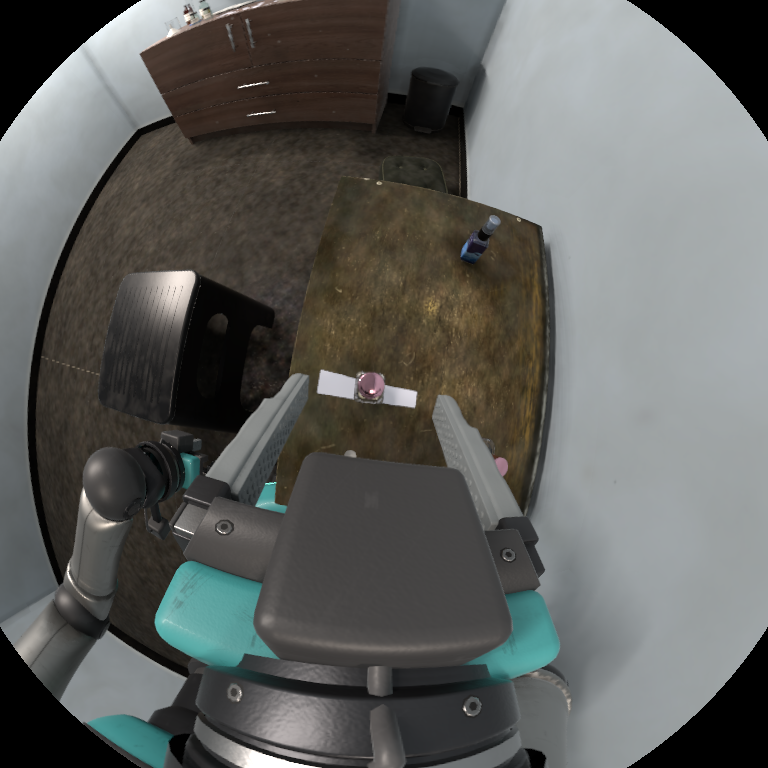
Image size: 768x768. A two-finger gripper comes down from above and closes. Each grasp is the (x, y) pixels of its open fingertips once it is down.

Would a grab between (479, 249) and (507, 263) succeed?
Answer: No

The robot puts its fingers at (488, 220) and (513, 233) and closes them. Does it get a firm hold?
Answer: No

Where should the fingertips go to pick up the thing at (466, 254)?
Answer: [[473, 224], [496, 241]]

